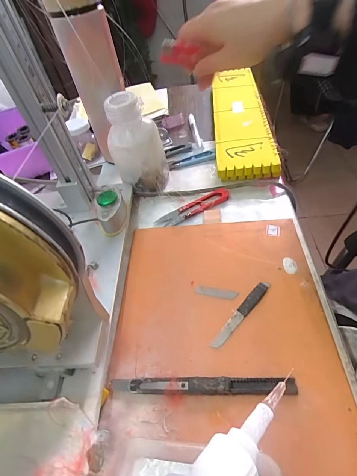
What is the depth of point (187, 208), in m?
0.340
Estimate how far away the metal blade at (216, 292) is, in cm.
26.8
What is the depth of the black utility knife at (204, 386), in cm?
21.2
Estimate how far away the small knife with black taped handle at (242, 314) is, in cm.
24.9
